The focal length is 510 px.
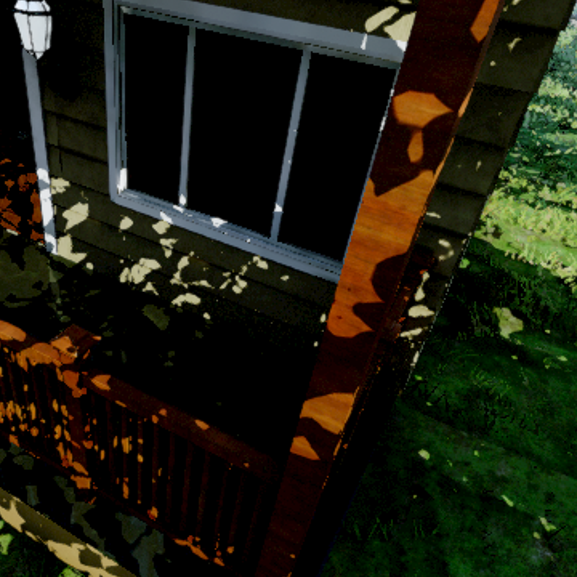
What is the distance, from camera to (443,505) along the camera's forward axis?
11.2 ft

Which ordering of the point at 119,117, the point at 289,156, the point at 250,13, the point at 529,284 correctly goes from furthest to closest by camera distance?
the point at 529,284, the point at 119,117, the point at 289,156, the point at 250,13

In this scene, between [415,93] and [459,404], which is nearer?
[415,93]

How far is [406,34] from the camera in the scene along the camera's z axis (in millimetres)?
2730

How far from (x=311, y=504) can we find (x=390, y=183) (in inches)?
44.4

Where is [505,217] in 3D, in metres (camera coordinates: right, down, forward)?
(3.08, -0.98, 8.04)

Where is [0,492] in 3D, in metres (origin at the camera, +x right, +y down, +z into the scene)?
(-1.56, 1.11, 2.52)

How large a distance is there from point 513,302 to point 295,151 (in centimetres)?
362

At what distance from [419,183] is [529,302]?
17.2 feet

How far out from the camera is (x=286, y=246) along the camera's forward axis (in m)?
3.53

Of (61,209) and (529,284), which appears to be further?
(529,284)

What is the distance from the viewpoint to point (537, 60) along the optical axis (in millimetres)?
2584

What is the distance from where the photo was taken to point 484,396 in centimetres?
449

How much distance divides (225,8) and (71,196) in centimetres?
195

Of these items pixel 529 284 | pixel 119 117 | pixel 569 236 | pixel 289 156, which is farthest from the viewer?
pixel 569 236

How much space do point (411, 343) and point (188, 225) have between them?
1.76m

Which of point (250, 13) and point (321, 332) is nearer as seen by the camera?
point (250, 13)

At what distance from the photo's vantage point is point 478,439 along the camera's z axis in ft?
13.1

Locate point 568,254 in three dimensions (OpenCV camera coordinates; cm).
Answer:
(360, -40, 732)

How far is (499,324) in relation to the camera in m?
5.52

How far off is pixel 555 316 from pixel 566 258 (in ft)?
5.41

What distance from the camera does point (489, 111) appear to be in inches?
108

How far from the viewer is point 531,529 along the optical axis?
11.1 ft
